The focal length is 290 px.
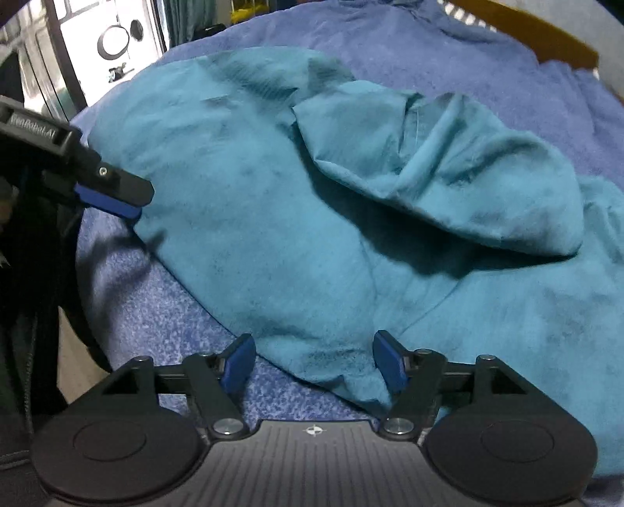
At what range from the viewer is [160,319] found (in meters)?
0.231

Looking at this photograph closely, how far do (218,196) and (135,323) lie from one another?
0.462 feet

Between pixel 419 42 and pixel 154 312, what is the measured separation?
1.167m

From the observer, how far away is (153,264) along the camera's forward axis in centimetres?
25.9

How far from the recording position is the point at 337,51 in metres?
0.645

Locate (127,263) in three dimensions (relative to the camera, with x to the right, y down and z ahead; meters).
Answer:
(-0.187, -0.010, 0.255)

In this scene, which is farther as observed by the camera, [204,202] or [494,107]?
[494,107]

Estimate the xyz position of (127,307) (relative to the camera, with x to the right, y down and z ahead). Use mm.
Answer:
(-174, 32, 236)

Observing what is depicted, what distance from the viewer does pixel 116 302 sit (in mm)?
239

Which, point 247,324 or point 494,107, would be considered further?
point 494,107

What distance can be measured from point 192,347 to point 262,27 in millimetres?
1059

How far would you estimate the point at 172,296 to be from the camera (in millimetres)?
244

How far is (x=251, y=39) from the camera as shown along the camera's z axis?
2.310 feet

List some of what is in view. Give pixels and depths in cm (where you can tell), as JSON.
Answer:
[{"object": "blanket", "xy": [429, 51], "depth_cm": 70.6}, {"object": "garment", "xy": [272, 218]}, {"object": "wooden headboard", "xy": [526, 31]}]

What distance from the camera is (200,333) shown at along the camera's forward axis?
0.228 meters

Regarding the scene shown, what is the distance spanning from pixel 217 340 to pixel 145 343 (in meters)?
0.067

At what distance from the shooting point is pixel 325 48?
0.669 meters

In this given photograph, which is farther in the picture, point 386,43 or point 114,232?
point 386,43
